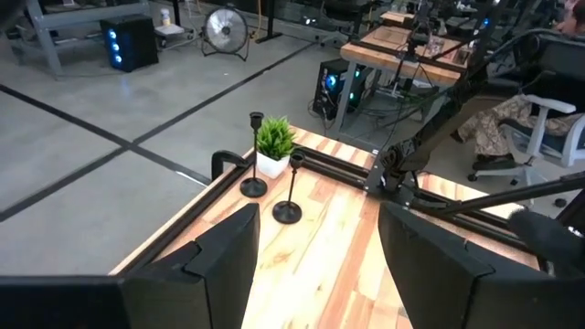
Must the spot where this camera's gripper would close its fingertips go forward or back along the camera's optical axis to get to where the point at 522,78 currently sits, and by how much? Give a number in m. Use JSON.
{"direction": "forward", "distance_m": 0.296}

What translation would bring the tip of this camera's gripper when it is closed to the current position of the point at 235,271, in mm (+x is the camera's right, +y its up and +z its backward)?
(-25, -8, 34)

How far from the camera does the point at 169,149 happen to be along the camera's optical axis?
2.23 meters

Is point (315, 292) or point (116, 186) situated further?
point (116, 186)

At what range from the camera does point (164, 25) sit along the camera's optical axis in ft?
12.54

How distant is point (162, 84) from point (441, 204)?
3028mm

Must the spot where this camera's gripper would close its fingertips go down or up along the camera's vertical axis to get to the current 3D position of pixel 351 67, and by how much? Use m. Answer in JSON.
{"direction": "up", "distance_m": 0.677}

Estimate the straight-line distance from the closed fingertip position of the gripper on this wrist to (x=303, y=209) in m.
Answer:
0.62

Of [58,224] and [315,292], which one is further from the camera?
[58,224]

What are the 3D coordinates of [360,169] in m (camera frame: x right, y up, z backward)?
(0.192, -0.007, -0.860)

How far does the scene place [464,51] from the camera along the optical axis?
1876mm

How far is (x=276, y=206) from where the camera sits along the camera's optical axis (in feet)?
2.35

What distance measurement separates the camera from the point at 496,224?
75.7 cm

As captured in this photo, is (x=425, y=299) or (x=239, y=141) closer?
(x=425, y=299)

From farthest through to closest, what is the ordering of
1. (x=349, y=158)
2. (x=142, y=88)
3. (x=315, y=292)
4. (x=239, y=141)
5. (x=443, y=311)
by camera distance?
(x=142, y=88) → (x=239, y=141) → (x=349, y=158) → (x=315, y=292) → (x=443, y=311)

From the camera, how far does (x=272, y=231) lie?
0.66m

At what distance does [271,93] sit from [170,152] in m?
1.41

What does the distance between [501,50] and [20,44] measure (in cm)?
383.1

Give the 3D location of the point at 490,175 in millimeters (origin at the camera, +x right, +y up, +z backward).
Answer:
(1560, -72, -2338)

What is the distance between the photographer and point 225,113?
108.89 inches

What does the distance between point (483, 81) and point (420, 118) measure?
2.62 m

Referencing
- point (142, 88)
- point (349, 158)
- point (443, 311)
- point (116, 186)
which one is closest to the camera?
point (443, 311)

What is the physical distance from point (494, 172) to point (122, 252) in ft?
8.17

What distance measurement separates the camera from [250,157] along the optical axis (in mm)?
815

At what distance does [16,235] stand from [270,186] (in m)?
1.56

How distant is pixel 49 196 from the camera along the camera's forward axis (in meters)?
1.73

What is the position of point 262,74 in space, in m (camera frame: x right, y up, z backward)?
(-0.388, 1.138, -3.644)
